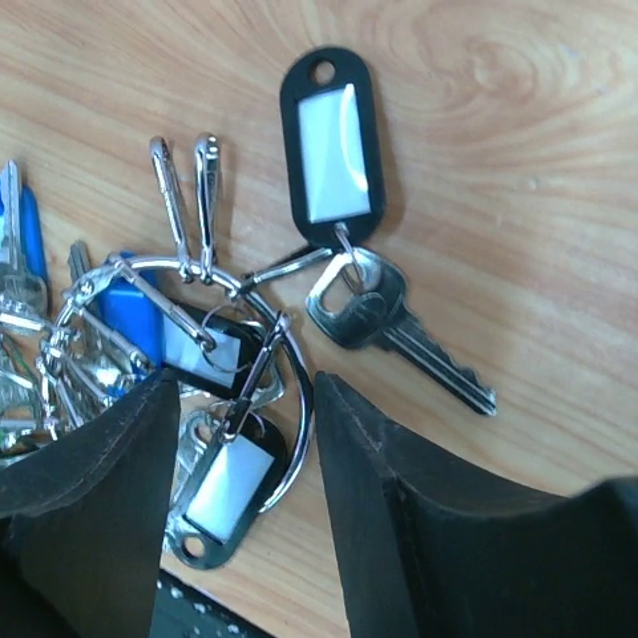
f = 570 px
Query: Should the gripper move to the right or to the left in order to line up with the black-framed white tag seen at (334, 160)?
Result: right
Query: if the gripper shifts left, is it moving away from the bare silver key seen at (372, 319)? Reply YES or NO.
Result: YES
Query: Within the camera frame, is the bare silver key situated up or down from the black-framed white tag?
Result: down
